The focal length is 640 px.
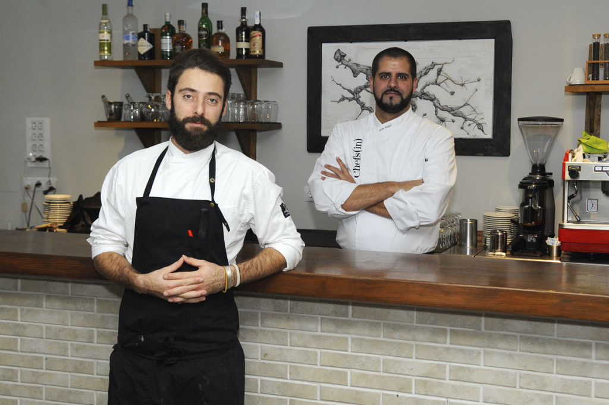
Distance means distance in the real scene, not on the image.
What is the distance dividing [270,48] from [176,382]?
9.20ft

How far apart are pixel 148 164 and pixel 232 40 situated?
2.48 m

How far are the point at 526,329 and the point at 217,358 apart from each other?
888 mm

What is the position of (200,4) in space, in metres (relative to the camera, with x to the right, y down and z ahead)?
(-0.69, -1.31, 4.26)

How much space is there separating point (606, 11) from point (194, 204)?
287 centimetres

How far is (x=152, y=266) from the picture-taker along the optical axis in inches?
70.9

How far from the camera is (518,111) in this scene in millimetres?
3742

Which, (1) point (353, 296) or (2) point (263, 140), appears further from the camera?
(2) point (263, 140)

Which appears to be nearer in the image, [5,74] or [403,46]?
[403,46]

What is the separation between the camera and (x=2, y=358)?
236 cm

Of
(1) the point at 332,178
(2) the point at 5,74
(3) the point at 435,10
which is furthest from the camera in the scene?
(2) the point at 5,74

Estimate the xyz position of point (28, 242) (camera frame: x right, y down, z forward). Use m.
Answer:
(-1.02, 0.15, 2.38)

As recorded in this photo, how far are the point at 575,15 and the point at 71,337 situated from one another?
3110 millimetres

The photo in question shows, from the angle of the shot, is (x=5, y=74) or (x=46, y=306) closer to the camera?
(x=46, y=306)

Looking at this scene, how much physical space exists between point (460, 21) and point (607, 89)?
36.2 inches

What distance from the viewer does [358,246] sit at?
9.63 feet

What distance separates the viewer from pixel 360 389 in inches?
79.4

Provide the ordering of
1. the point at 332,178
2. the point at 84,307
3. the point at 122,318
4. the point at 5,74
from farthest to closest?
the point at 5,74
the point at 332,178
the point at 84,307
the point at 122,318

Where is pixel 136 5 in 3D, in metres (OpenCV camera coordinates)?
(-1.14, -1.34, 4.38)

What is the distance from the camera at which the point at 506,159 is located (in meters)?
3.80

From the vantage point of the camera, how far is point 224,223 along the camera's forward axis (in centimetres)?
185

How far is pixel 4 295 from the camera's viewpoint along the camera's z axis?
7.73 ft

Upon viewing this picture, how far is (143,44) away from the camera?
13.6 ft
